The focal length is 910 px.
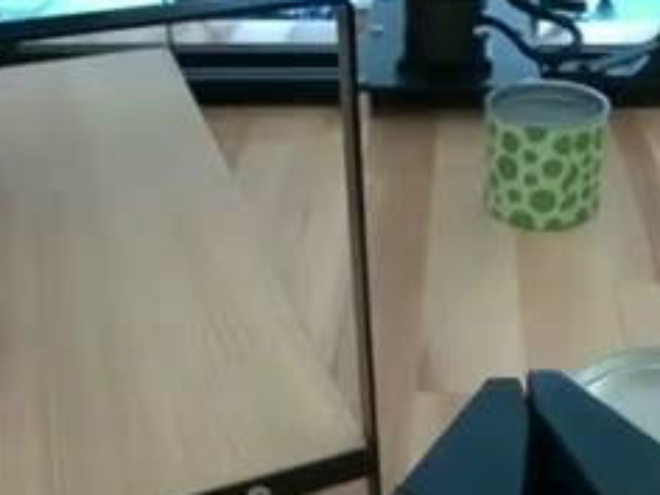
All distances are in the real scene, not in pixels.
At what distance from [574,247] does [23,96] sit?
0.315 meters

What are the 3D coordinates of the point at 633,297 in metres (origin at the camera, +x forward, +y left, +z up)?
(0.401, -0.139, -0.023)

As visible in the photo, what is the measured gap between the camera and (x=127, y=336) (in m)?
0.327

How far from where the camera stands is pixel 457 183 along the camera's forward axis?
0.505 meters

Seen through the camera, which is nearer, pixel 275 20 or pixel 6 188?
pixel 6 188

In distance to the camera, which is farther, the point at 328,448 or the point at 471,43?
the point at 471,43

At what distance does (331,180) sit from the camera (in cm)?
51.8

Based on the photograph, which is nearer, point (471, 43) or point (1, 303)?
point (1, 303)

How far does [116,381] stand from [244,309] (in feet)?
0.179

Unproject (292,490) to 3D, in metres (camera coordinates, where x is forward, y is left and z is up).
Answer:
(0.268, 0.010, -0.071)

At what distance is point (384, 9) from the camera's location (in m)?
0.687

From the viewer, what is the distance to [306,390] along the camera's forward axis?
0.297 meters

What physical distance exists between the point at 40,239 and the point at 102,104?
0.479 ft

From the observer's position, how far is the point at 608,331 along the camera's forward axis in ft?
1.256

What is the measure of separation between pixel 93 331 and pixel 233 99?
31.9 centimetres

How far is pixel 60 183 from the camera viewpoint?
1.427 ft

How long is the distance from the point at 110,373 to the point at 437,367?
132 mm

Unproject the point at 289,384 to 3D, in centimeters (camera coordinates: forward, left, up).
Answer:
(30.0, 1.2, -4.5)

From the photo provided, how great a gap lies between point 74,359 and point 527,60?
0.400m

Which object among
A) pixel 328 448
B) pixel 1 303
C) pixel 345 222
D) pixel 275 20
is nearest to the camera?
pixel 328 448

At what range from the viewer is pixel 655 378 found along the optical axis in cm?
21.2

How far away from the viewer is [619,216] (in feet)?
1.521

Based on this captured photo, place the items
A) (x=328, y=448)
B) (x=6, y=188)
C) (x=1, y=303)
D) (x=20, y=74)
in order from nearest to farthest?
(x=328, y=448), (x=1, y=303), (x=6, y=188), (x=20, y=74)
